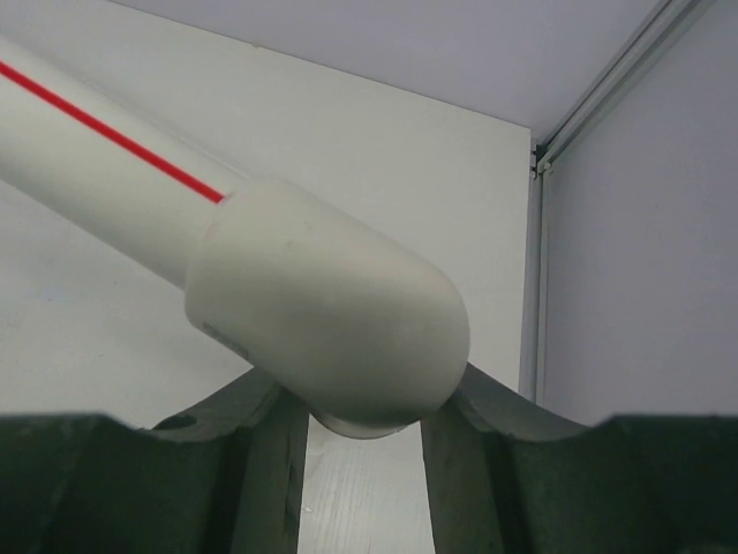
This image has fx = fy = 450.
Operator: Which has the larger distance to the camera, point (424, 60) or point (231, 412)? Answer in JSON.
Robot: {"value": "point (424, 60)"}
Operator: Estimate, in the real 3D scene, the distance from point (547, 221) to point (158, 74). Answer in inches. Roughly is fine. Answer in JSON.
Robot: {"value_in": 21}
Operator: How far is point (441, 82) from me, looking through this camera in inches? Roughly is fine. Answer in JSON.
Robot: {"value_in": 24}
